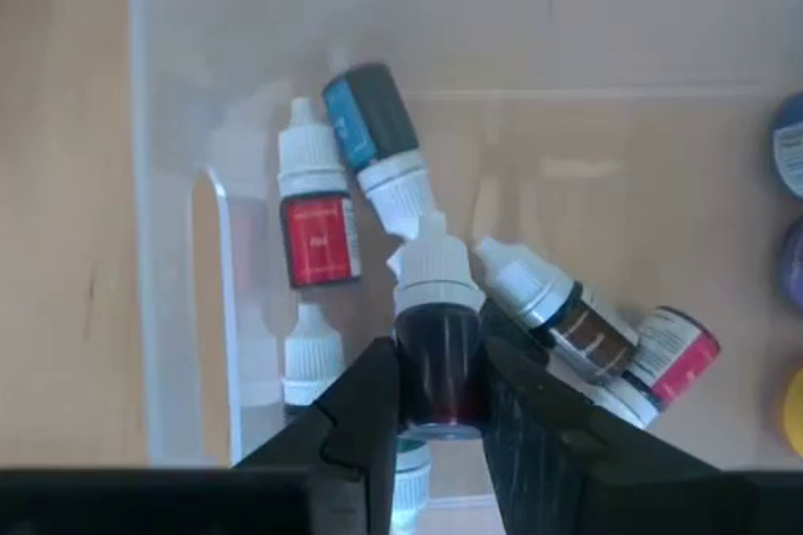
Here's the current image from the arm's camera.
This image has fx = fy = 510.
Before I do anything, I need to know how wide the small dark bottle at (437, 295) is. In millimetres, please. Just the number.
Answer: 17
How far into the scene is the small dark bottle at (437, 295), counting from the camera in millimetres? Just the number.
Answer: 101
